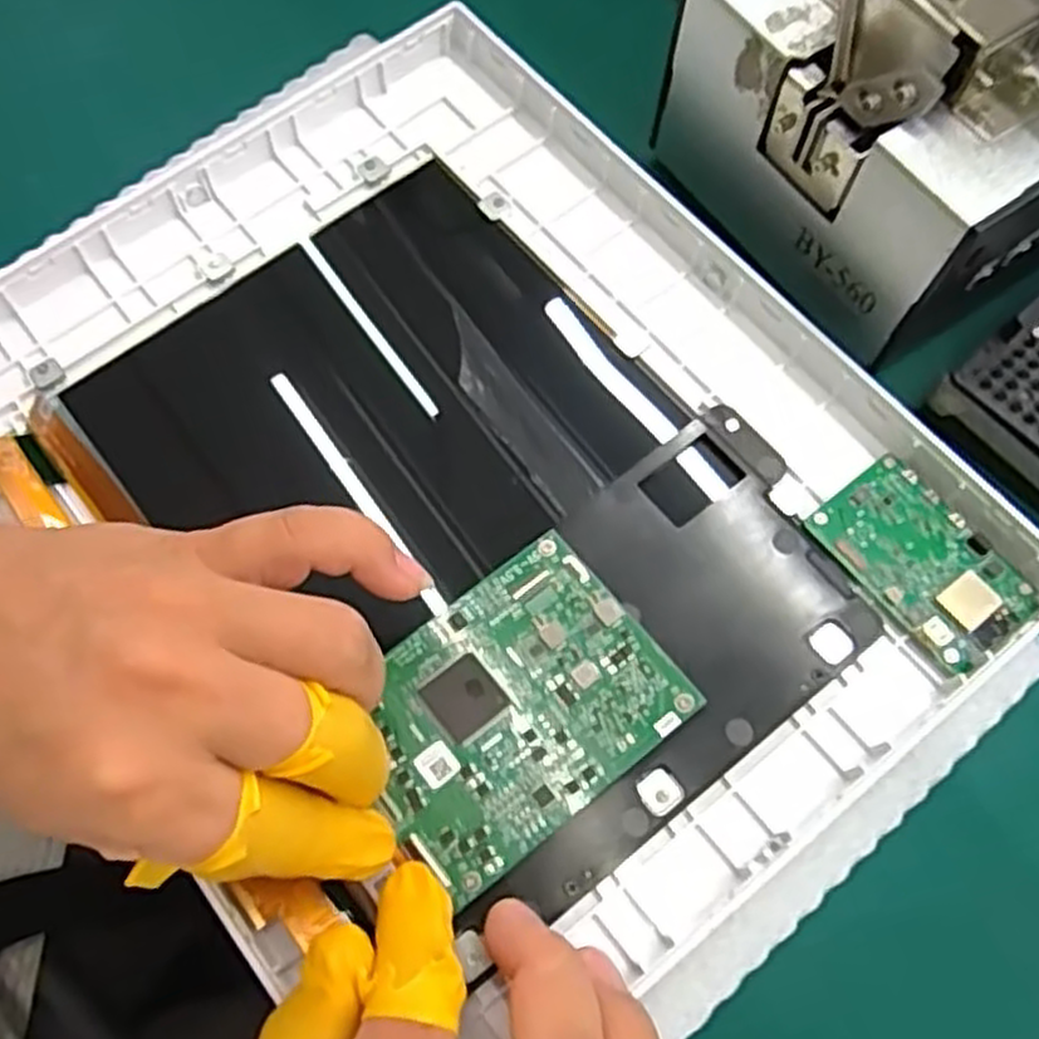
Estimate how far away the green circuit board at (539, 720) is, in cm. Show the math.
Endpoints: (396, 829), (641, 623)
True size ≈ 9.2 cm
Apparent size = √((641 - 396)² + (829 - 623)²) = 320 px
Focal length ≈ 900 px
Distance from the camera = focal length · true size / apparent size = 900 · 9.2 / 320 = 25.9 cm
